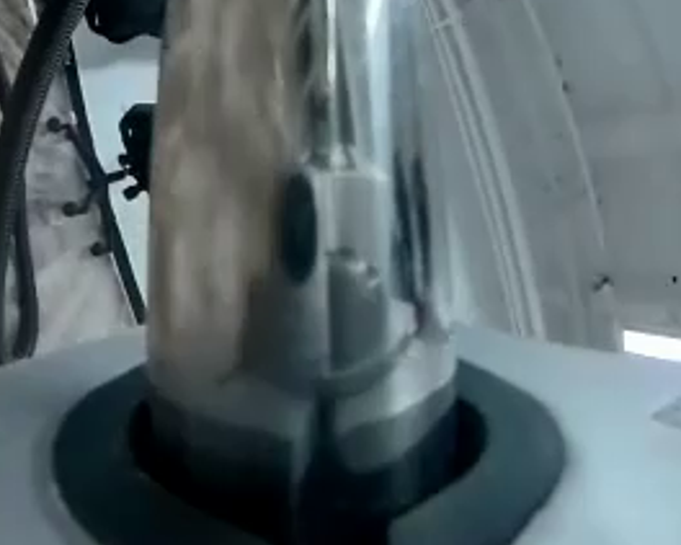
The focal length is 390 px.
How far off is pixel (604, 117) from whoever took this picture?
279 centimeters
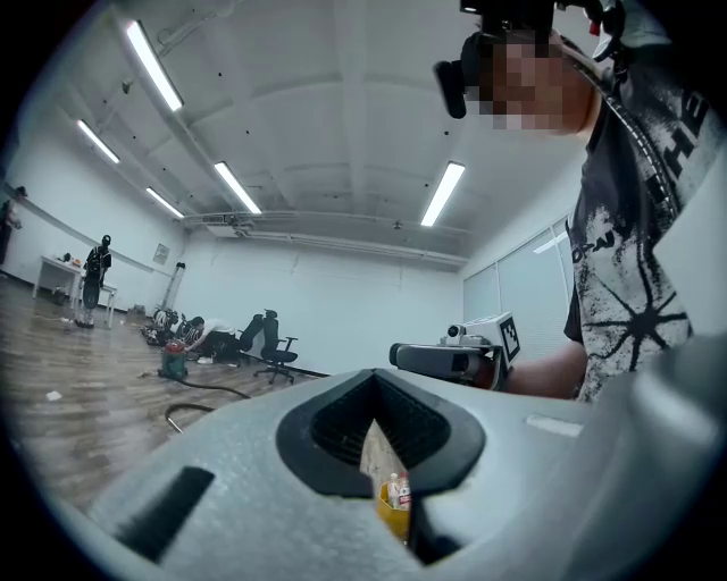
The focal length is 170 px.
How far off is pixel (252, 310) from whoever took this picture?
339 centimeters
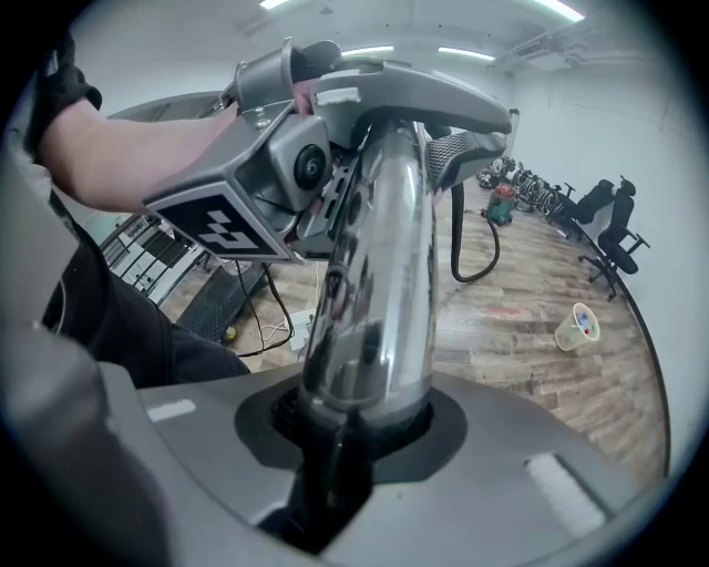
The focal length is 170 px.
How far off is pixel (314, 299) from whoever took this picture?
115 centimeters
